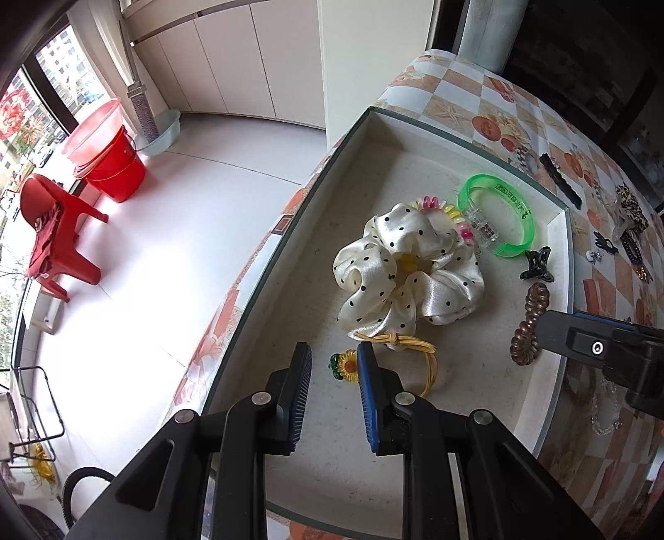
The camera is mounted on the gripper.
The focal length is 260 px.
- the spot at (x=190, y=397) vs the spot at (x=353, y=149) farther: spot at (x=353, y=149)
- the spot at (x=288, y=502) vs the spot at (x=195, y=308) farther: spot at (x=195, y=308)
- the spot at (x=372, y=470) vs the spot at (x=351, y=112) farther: spot at (x=351, y=112)
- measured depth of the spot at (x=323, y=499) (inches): 4.9
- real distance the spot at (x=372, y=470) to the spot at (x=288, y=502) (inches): 2.4
